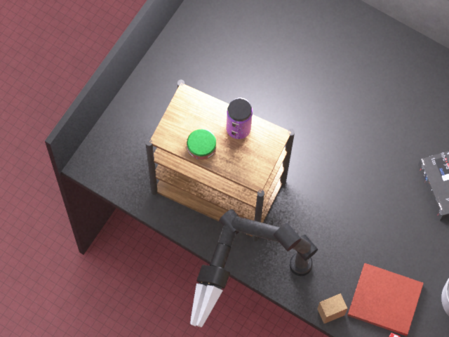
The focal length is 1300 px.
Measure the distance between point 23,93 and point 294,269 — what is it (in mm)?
1690

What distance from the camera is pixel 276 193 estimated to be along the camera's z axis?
13.453ft

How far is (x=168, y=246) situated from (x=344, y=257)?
1105 millimetres

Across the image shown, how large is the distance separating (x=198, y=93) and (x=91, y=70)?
1544mm

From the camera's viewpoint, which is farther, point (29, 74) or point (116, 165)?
point (29, 74)

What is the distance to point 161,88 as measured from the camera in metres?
4.238

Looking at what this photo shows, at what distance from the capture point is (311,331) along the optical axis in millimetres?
4870

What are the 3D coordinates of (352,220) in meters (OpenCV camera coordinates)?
(0.404, 0.165, 4.088)

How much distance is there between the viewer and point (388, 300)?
156.54 inches

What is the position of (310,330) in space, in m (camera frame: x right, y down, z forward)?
(0.323, 0.608, 4.871)

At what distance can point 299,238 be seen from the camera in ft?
11.624

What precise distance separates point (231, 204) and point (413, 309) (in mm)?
645

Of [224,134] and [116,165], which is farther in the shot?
[116,165]

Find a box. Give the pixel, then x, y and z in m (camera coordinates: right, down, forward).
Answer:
(332, 308), at (0.324, 0.421, 3.900)

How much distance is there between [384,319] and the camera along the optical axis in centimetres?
395.6

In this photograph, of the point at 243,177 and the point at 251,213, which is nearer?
the point at 243,177

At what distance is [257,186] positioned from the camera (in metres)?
3.673

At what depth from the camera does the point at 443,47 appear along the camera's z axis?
14.127 ft
